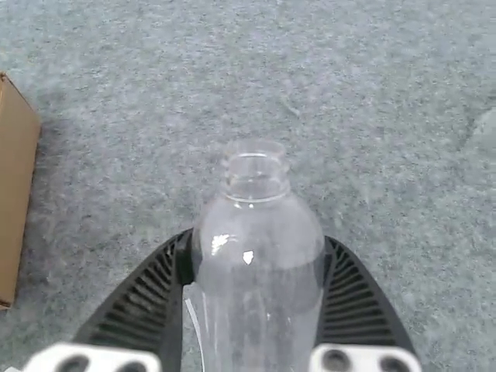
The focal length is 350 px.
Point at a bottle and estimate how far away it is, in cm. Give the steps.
Position in the image: (259, 236)
Opposite edges: (192, 255), (323, 255)
Span in the image = 323 − 192 = 131 px
True span ≈ 4.6 cm
Distance = focal length × true span / span in the image = 350 × 4.6 / 131 = 12.3 cm
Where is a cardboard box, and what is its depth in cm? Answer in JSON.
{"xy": [19, 122], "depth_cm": 25.8}
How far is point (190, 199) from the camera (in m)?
0.262
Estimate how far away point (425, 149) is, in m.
0.299
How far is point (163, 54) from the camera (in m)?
0.344
